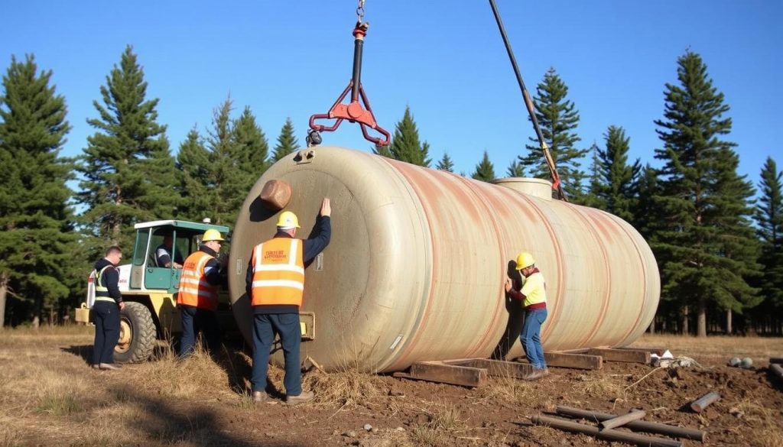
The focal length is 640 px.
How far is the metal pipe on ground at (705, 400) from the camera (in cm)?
684.8
